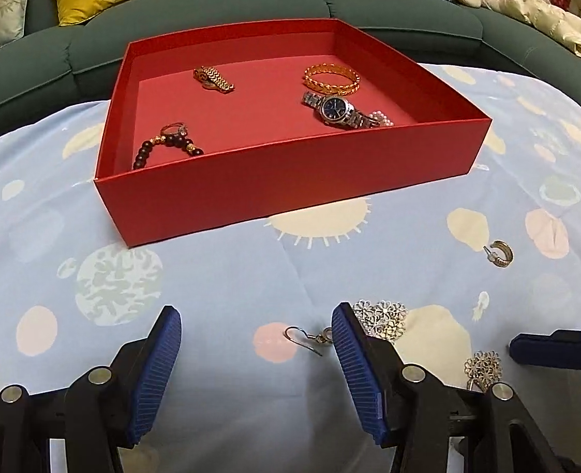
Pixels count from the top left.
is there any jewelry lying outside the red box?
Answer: yes, there are some earrings on the cloth.
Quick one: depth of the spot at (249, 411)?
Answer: The spot at (249, 411) sits about 11.5 centimetres away.
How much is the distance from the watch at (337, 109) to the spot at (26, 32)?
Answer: Somewhere around 128.6 centimetres.
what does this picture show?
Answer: a robot gripper is over a light blue patterned cloth with some earrings on it, next to a red box holding a watch and other jewelry.
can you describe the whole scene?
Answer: a red open box with a watch, a beaded bracelet and some gold-colored jewelry sits on a pale blue cloth with spots and sun shapes. a few earrings lie loose on the cloth in front of it, close to dark gripper fingers. behind the box there's a dark green couch with a bit of yellow cushion showing.
